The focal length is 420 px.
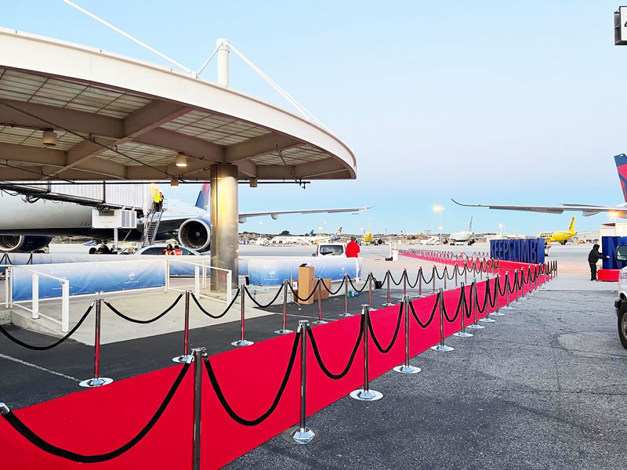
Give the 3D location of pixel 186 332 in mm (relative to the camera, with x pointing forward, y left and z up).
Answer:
(7117, 2162, -1657)

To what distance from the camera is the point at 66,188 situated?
1934 centimetres

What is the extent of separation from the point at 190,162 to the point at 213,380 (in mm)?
11548

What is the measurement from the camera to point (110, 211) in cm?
2272

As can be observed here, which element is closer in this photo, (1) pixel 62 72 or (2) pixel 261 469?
(2) pixel 261 469

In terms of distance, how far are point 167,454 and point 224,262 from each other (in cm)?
937

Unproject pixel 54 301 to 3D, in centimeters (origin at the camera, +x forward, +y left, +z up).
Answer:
(1102, 681, -176)

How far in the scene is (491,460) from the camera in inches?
147

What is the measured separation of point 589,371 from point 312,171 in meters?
9.74

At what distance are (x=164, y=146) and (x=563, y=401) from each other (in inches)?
392

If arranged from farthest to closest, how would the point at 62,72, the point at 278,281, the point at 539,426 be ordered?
the point at 278,281 → the point at 62,72 → the point at 539,426

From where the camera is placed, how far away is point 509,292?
14.3m

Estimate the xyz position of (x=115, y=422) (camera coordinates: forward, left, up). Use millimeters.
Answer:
(4402, 2078, -1971)

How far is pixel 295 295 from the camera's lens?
11742mm

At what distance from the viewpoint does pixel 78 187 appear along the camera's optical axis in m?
19.5

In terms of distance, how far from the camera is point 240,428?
14.5ft

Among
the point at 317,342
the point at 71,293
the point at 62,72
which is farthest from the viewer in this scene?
the point at 71,293

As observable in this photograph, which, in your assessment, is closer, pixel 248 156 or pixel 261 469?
pixel 261 469

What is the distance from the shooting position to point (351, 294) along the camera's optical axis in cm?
1454

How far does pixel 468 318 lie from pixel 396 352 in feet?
12.7

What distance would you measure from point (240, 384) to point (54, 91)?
6168 mm

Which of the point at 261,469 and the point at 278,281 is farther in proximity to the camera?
the point at 278,281

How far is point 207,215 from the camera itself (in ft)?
84.8
